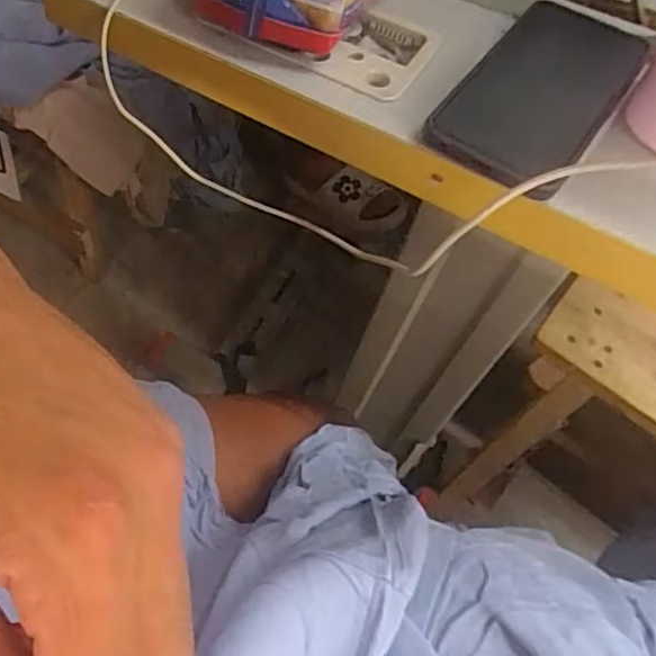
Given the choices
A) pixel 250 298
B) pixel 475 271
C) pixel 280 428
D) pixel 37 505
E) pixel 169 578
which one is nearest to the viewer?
pixel 37 505

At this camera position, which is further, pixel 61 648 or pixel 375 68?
pixel 375 68

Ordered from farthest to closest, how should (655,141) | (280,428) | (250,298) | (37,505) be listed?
(250,298), (280,428), (655,141), (37,505)

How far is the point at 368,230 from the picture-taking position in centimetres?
117.1

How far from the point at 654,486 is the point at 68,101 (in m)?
0.877

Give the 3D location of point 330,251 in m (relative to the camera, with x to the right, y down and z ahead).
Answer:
(-0.003, -0.138, 1.161)

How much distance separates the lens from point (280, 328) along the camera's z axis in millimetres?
1127

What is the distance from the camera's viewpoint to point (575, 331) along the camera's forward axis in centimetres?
68.7

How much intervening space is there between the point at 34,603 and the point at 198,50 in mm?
355

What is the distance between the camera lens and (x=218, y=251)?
1200mm

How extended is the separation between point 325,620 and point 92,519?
0.169m

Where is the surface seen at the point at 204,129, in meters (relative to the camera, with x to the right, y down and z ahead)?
(-0.183, -0.291, 0.925)

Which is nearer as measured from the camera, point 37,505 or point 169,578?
point 37,505

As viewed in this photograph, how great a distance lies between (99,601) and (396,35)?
40.2 centimetres

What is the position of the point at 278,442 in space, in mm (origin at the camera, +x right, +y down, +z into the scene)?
(-41, 81, 510)

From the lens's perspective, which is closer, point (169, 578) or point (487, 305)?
point (169, 578)

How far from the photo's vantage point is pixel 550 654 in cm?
32.6

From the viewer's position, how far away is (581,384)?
2.305ft

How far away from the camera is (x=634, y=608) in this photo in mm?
446

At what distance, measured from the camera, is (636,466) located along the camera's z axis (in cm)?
97.2

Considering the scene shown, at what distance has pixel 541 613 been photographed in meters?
0.344

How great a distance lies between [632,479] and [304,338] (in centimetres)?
48.7

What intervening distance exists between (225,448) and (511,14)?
36.6cm
